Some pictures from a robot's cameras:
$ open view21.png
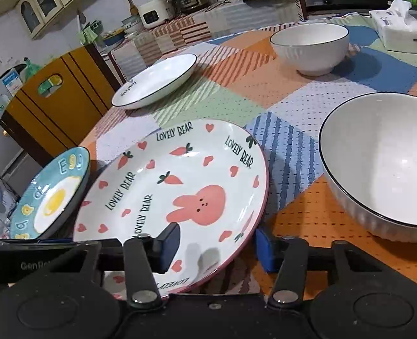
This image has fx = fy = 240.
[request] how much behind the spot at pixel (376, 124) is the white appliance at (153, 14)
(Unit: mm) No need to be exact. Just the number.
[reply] 1236
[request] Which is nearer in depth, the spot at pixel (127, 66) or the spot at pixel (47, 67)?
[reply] spot at pixel (47, 67)
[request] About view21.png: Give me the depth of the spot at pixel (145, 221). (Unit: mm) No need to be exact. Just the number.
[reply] 225
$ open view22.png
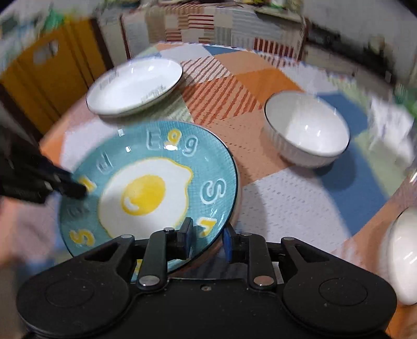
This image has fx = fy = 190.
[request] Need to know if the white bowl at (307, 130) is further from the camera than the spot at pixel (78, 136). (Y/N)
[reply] N
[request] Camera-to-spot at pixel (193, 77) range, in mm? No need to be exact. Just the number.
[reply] 375
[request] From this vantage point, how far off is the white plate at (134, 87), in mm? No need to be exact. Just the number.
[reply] 367
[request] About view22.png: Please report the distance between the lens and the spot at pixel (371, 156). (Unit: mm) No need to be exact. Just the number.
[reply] 256
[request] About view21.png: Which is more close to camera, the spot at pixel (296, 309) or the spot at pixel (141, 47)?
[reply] spot at pixel (296, 309)
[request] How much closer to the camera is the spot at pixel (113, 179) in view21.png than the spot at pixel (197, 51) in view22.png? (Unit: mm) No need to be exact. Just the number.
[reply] 185
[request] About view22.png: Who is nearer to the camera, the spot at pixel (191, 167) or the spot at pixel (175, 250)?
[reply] spot at pixel (175, 250)
